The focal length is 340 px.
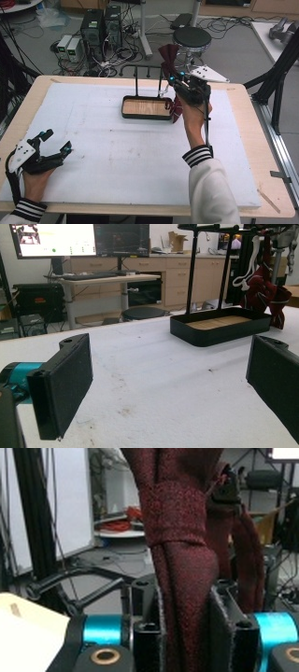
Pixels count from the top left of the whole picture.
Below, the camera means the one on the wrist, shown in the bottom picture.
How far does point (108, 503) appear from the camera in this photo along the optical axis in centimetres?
306.5

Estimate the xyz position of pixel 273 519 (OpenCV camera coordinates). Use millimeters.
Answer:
(910, -295, 2547)

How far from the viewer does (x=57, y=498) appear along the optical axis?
230.2cm

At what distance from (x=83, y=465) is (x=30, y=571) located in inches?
34.68

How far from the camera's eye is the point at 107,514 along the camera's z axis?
3014mm

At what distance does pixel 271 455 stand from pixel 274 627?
5.088 ft

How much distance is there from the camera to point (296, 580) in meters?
2.19

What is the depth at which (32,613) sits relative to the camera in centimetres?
63.2

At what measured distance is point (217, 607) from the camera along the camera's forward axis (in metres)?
0.09

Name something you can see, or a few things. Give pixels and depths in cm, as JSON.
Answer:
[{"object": "dark red cloth", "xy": [182, 560], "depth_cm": 9.4}]

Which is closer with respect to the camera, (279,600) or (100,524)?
(279,600)

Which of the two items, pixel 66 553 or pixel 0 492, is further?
pixel 66 553

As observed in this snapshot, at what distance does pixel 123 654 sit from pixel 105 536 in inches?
109.87

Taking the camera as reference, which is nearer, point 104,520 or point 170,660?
point 170,660

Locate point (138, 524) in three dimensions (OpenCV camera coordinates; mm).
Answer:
(-92, -296, 2895)

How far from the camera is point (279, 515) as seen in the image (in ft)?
8.56

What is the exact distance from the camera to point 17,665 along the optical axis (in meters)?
0.46

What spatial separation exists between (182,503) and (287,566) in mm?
2525
